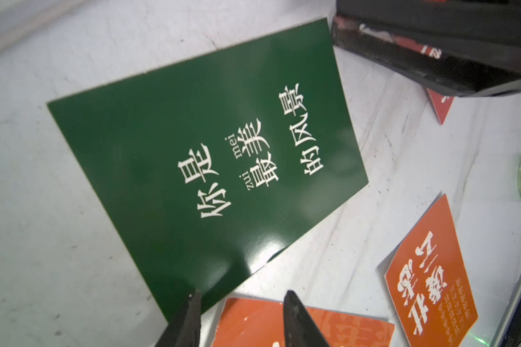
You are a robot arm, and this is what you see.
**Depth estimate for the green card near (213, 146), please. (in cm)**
Its depth is about 10.0 cm.

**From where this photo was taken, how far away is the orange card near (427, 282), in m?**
About 0.184 m.

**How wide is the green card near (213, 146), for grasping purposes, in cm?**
Probably around 9.9 cm.

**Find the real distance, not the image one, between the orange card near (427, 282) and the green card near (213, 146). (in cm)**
roughly 21.5 cm

